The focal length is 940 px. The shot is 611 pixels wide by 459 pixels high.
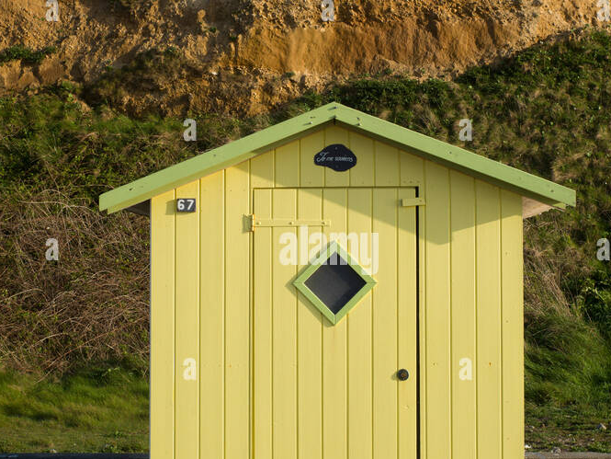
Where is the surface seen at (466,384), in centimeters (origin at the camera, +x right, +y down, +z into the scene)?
(109, 105, 627)

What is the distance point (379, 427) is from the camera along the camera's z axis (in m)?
6.26

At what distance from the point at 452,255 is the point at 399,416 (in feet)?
3.79

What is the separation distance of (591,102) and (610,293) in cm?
555

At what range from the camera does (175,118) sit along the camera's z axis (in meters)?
20.0

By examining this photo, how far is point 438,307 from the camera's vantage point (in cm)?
635

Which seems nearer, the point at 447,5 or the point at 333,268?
the point at 333,268

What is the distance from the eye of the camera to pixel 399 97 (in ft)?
64.7

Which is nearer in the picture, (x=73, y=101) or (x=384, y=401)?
(x=384, y=401)

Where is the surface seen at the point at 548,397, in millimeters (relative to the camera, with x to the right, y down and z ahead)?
(3205, 2210, 12121)

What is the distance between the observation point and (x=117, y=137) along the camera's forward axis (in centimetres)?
1878

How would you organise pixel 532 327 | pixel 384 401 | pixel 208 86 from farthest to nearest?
pixel 208 86, pixel 532 327, pixel 384 401

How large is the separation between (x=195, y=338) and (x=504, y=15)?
54.7ft

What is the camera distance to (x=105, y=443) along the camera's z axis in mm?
9939

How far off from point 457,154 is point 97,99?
15485 mm

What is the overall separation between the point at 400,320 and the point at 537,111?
535 inches

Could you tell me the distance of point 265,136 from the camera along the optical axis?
21.1ft

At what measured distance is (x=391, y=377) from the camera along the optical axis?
6.31 metres

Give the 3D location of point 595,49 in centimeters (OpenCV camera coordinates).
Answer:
(631, -390, 2048)

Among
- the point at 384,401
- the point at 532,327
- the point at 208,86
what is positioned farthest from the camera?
the point at 208,86

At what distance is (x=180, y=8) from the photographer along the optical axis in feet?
71.7

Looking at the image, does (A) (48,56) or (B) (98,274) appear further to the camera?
(A) (48,56)

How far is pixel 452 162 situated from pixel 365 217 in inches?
27.5
